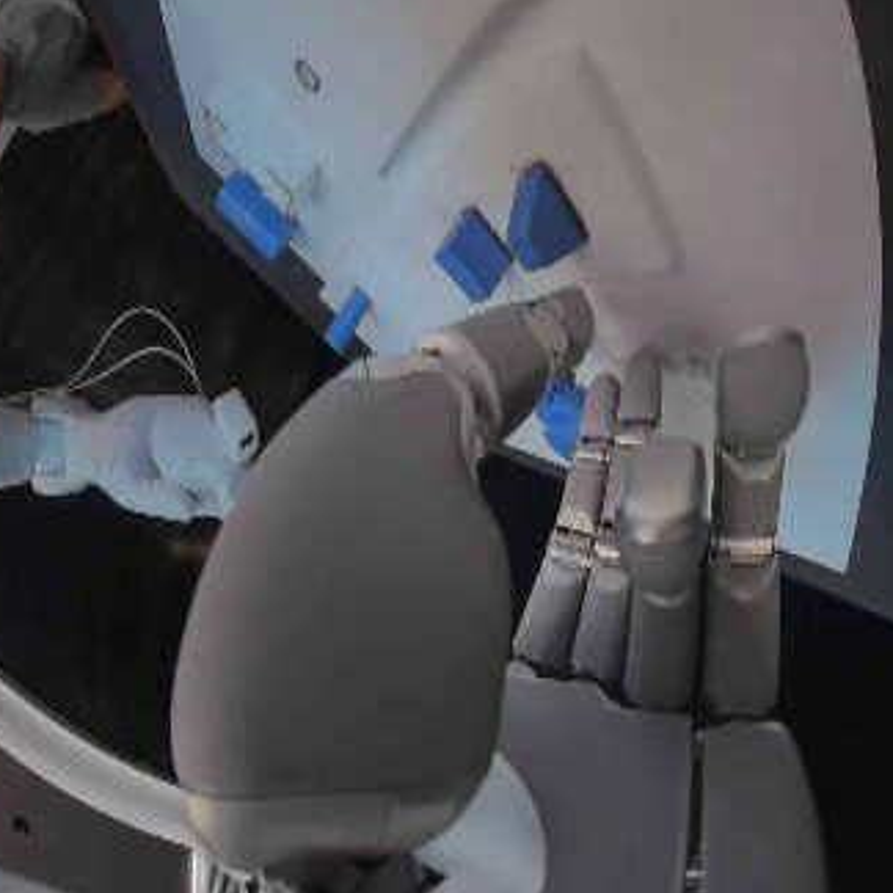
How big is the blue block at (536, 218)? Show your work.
Real span ≈ 2.1 cm
Edge pixels: (517, 187), (561, 258)
Span in the image = √((561 - 517)² + (258 - 187)²) = 84 px
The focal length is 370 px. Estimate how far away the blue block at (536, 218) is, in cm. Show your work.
Distance from the camera = focal length × real span / span in the image = 370 × 2.1 / 84 = 9.2 cm
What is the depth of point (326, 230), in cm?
23.5
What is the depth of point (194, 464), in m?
0.34
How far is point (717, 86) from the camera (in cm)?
5.3
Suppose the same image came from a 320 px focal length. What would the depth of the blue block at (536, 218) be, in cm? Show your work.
Distance from the camera = focal length × real span / span in the image = 320 × 2.1 / 84 = 8.0 cm
